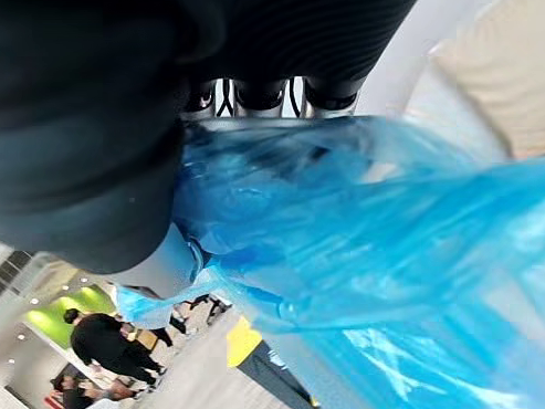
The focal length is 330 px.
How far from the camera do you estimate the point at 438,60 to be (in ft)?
2.472

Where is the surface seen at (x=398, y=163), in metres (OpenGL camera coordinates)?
(0.032, 0.011, -0.090)

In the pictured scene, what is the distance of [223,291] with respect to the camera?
0.107 meters

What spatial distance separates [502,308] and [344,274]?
3.5 centimetres

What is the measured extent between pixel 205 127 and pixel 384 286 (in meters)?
0.072

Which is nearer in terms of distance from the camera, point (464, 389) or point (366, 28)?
point (366, 28)

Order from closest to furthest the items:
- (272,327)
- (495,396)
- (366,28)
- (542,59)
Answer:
(366,28) < (495,396) < (272,327) < (542,59)

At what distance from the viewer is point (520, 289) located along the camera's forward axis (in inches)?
3.21

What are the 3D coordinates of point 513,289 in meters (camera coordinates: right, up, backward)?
(0.054, -0.019, -0.083)

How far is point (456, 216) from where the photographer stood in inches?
3.16

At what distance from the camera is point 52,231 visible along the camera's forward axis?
6.2 cm

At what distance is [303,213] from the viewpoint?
9.3 cm

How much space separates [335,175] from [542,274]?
0.161 ft

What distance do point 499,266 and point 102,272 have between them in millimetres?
97

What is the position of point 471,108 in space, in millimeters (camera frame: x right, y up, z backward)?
(418, 204, -748)

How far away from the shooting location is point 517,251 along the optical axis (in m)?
0.078

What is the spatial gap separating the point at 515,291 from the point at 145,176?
3.38 inches

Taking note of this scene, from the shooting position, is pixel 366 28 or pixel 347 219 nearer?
pixel 366 28

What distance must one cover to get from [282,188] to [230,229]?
2.0 cm

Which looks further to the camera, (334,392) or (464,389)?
(334,392)

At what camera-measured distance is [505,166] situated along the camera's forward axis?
95 millimetres

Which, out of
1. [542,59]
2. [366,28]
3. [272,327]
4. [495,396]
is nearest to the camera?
[366,28]

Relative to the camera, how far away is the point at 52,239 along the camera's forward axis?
6.5 centimetres
